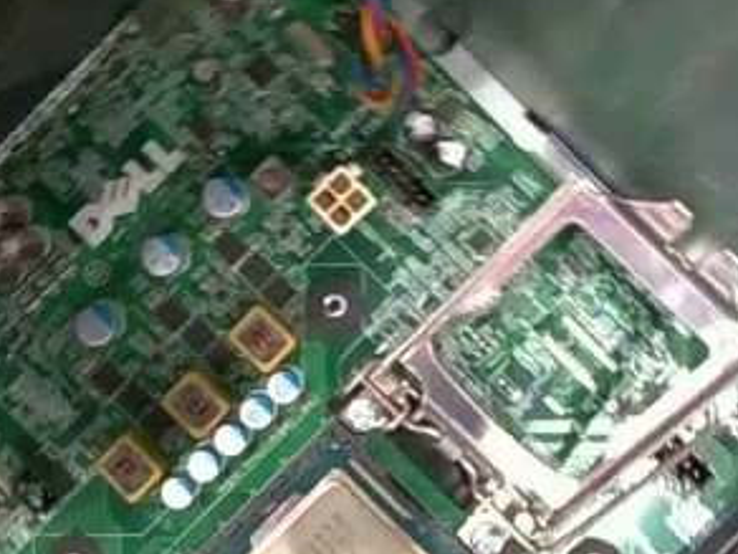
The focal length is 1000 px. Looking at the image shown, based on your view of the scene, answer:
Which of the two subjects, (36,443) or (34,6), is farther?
(36,443)

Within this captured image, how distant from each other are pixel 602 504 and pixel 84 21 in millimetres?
138

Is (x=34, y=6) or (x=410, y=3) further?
(x=410, y=3)

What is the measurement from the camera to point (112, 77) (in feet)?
0.661

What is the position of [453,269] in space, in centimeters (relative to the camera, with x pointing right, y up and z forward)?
(1.7, 0.2, 20.6)

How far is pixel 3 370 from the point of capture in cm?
20.1

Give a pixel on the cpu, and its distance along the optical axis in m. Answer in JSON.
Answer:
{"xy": [332, 552], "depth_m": 0.198}

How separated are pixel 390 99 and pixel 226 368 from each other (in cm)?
6.4

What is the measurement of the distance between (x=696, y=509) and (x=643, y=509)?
1.1cm

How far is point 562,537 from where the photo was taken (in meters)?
0.207

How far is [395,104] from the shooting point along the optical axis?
0.204 metres

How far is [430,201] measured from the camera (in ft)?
0.652

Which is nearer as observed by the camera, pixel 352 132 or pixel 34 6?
pixel 34 6

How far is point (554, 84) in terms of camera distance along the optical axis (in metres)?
0.188

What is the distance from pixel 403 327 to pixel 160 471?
57 millimetres

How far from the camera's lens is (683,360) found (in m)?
0.209

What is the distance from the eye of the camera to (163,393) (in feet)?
0.667

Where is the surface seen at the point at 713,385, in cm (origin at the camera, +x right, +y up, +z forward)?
(6.3, -2.0, 18.6)
